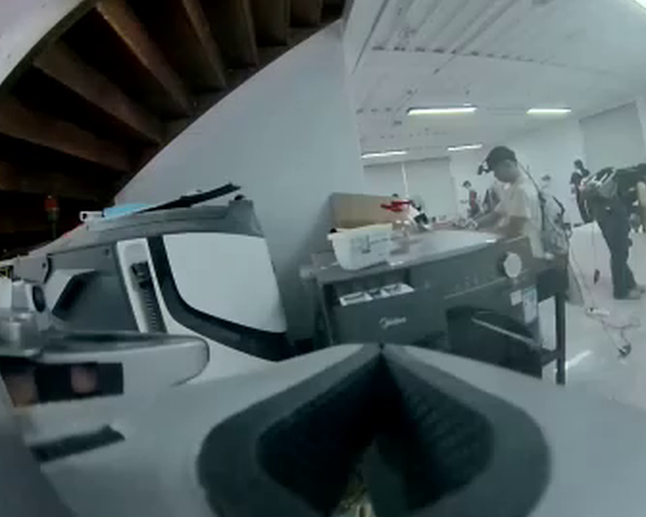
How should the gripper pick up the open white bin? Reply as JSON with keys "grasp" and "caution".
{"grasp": "pinch one side wall at the rim", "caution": "keep it level so nothing spills out"}
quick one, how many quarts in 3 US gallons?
12 quarts
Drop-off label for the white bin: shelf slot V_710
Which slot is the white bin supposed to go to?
Slot V_710
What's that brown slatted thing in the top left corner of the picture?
Underside of a wooden staircase
What is the depth value of the spot at x=437, y=256? Roughly is fine.
0.7 m
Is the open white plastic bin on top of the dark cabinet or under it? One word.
On
